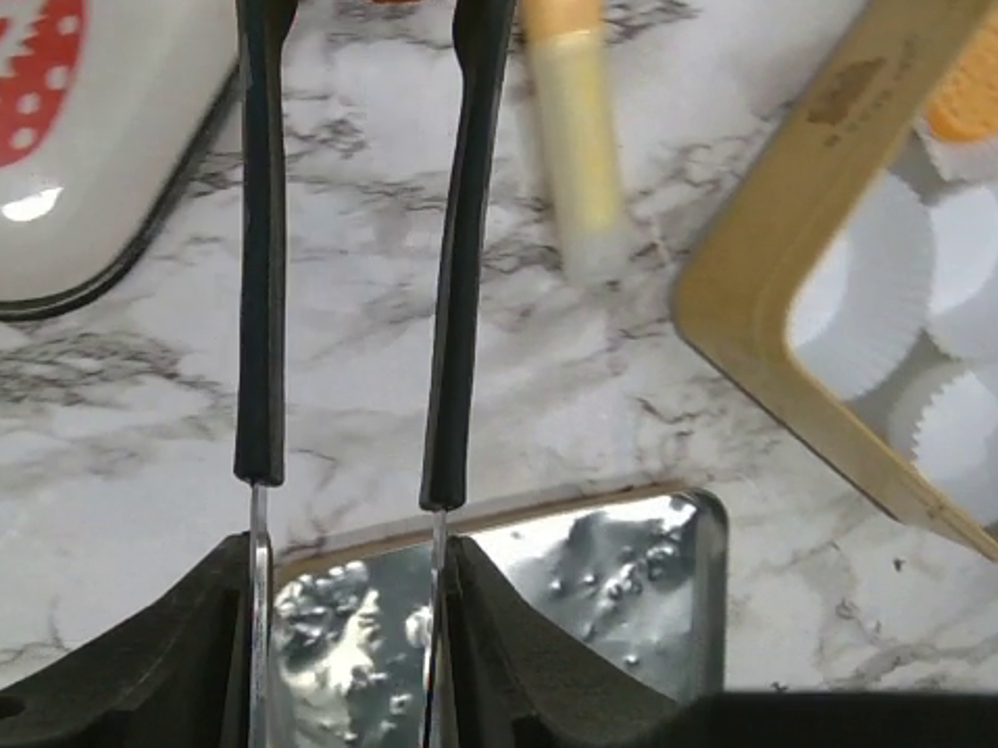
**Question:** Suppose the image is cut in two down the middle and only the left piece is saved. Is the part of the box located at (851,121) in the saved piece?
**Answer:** No

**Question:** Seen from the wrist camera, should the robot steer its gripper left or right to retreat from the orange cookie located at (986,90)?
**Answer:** Left

